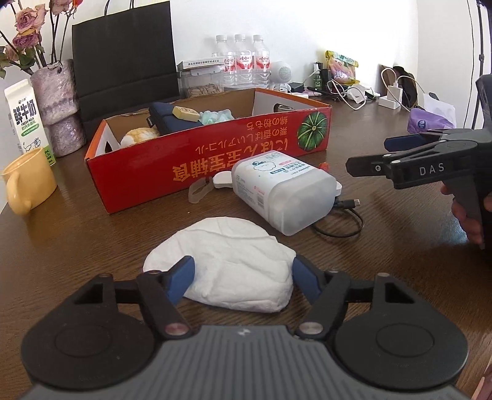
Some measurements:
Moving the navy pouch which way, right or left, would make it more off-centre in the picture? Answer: left
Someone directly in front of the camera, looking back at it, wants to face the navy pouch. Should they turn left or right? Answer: right
